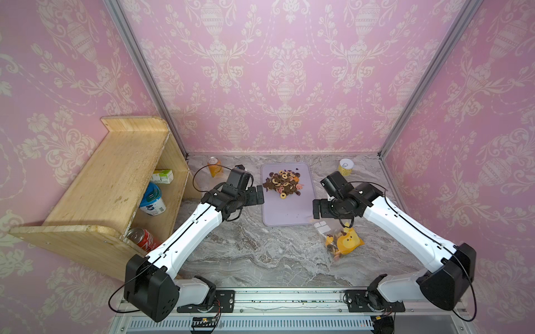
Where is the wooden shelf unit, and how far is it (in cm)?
(137, 177), 58.3 cm
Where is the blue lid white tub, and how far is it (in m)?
(152, 204), 0.684 m
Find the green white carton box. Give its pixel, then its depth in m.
(164, 176), 0.794 m
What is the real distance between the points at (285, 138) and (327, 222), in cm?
52.1
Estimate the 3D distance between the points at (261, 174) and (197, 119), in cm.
44.2
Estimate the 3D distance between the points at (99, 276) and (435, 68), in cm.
145.2
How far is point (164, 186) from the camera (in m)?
0.824
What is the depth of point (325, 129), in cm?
113.1
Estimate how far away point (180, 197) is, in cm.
79.8
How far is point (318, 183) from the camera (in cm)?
109.9
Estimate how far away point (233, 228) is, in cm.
93.7
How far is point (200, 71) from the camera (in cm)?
89.1
